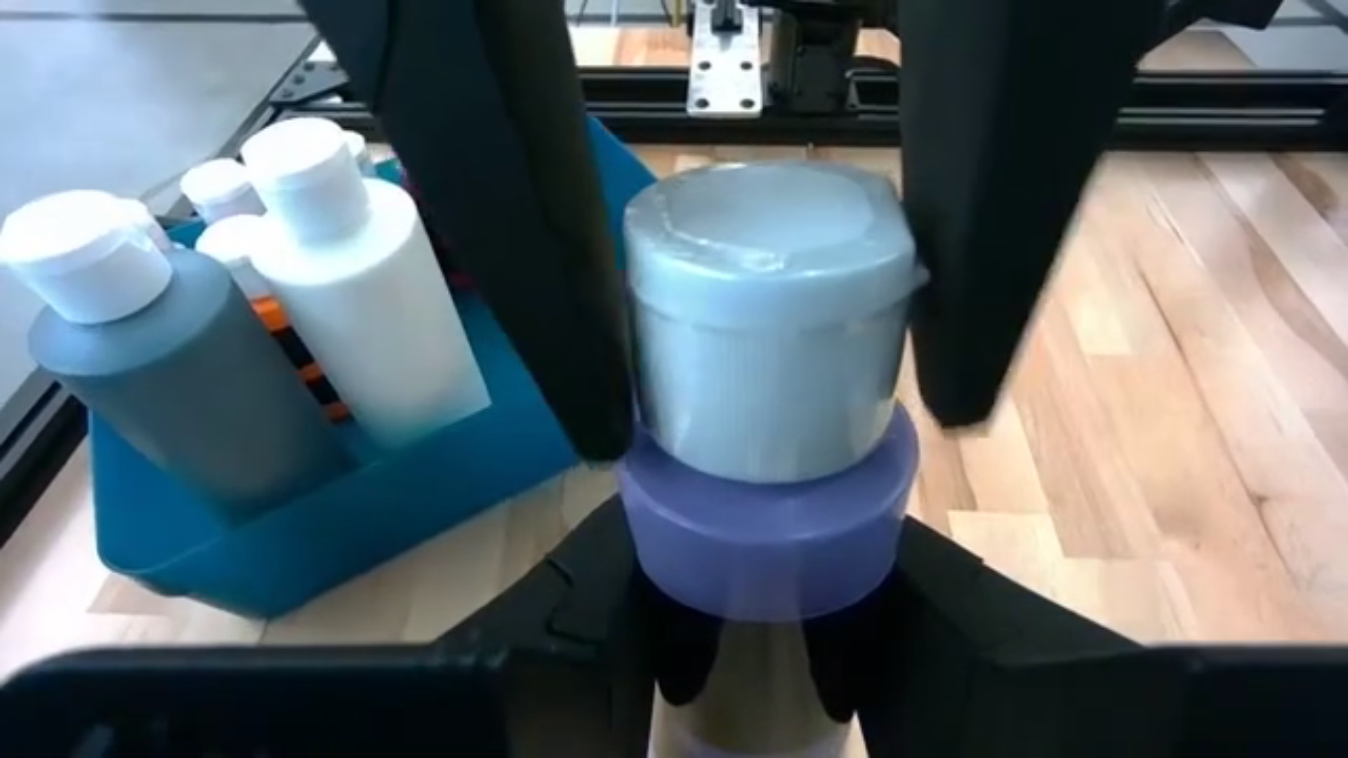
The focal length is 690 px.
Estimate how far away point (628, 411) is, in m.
0.066
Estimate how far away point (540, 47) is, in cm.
6.1
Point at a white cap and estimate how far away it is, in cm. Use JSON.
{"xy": [76, 251], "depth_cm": 15.8}
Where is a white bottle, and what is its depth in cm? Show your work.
Position in the image: (348, 270)
Edges: (284, 308), (429, 244)
Apparent span = sqrt((429 - 284)^2 + (308 - 244)^2) = 158 px
Physical span ≈ 4.6 cm
Depth = focal length * physical span / apparent span = 690 * 4.6 / 158 = 20.1 cm
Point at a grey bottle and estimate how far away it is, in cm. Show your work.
Position in the image: (152, 340)
Edges: (109, 422), (233, 282)
Apparent span = sqrt((233 - 109)^2 + (422 - 282)^2) = 187 px
Physical span ≈ 5.0 cm
Depth = focal length * physical span / apparent span = 690 * 5.0 / 187 = 18.4 cm
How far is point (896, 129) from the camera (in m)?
0.452
